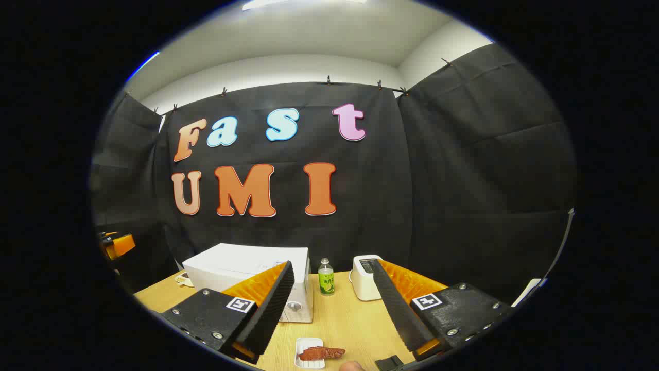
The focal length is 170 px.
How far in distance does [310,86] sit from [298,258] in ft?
3.760

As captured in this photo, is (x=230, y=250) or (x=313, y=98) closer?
(x=230, y=250)

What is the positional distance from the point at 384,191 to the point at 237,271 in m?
0.861

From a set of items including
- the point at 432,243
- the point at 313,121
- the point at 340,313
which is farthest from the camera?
the point at 313,121

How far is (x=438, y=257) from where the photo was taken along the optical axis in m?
0.689

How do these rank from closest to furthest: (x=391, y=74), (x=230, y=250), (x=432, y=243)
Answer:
1. (x=230, y=250)
2. (x=432, y=243)
3. (x=391, y=74)

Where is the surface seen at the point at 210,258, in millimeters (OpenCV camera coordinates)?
(-434, 284, 425)

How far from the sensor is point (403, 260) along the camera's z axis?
91.5 cm

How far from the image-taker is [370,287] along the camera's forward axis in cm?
48.2

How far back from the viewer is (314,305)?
0.483 metres

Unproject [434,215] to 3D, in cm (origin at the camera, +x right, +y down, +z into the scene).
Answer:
(58.2, 16.3, 78.3)

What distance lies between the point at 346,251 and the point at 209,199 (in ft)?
2.913

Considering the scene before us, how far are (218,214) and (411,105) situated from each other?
4.998 ft

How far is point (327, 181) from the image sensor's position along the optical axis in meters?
0.899

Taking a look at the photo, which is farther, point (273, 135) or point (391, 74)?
point (391, 74)

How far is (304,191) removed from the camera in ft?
2.879

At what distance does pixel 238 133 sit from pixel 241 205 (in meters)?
0.494

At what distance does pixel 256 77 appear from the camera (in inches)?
34.59

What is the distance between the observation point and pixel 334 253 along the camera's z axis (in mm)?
887

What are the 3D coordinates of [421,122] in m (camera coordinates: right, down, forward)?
(0.599, -0.501, 0.882)

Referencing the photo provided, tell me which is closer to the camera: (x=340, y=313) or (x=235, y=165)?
(x=340, y=313)

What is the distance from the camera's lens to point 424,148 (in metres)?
0.882

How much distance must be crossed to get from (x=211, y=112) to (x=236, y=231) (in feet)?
3.107
